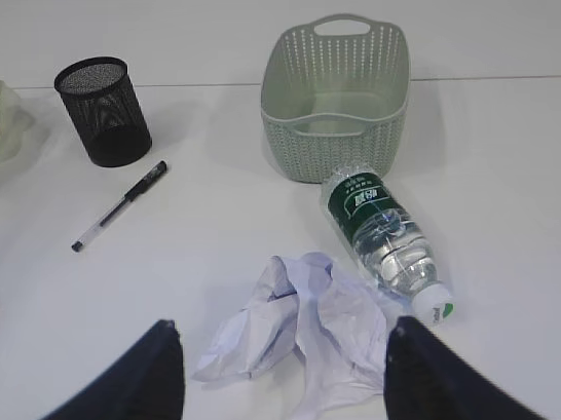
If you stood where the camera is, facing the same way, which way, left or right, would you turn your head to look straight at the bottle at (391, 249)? Right.
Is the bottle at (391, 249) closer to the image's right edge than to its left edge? Yes.
